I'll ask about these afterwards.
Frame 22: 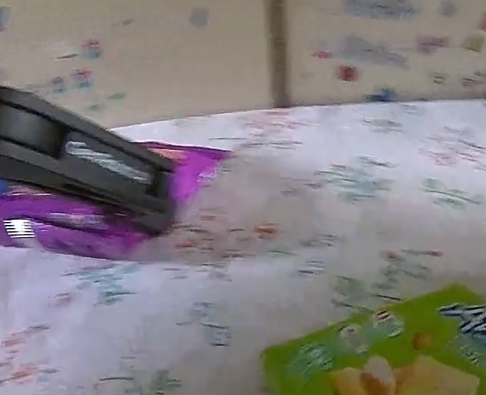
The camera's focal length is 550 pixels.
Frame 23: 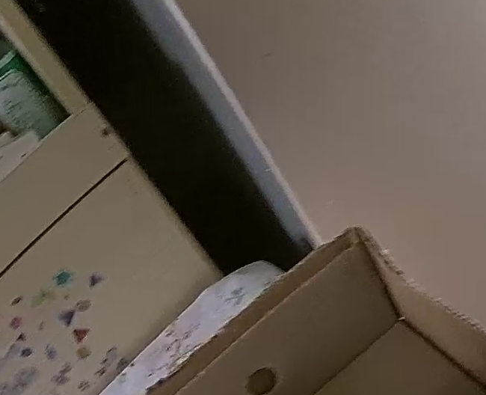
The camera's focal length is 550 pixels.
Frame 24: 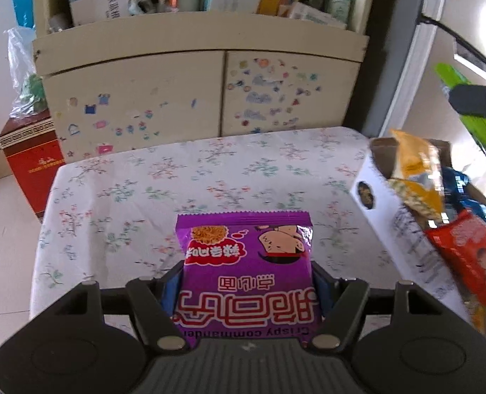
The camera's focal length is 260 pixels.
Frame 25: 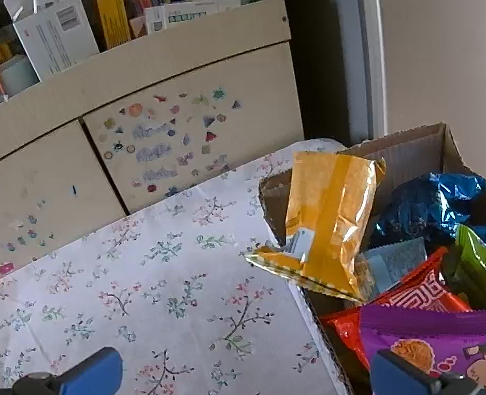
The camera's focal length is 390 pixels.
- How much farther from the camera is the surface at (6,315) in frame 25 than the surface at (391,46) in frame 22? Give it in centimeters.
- 5.4 cm.
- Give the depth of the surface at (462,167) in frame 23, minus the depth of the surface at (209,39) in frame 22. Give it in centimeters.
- 15.6 cm.
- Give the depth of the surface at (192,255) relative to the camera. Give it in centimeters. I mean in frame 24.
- 13.1 cm.
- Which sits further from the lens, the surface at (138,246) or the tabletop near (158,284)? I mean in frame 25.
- The surface at (138,246).
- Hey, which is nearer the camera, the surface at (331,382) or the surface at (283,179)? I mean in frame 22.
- The surface at (331,382).
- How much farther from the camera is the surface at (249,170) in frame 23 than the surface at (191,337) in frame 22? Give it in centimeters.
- 32.1 cm.
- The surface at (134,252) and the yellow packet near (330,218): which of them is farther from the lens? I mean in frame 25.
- The surface at (134,252).
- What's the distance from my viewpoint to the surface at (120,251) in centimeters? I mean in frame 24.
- 24.2 cm.
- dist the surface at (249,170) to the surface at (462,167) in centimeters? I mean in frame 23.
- 19.8 cm.
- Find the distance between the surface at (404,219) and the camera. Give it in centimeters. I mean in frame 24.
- 23.5 cm.
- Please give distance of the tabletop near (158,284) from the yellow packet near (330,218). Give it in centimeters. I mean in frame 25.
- 20.1 cm.
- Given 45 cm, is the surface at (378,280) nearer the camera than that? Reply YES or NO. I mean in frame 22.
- YES.
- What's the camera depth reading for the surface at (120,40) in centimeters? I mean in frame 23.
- 50.4 cm.
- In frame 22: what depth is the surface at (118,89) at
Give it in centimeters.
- 35.0 cm.
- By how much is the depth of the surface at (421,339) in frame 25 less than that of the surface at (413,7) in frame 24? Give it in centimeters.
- 15.5 cm.
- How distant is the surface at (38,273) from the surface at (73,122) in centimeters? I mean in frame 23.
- 12.3 cm.
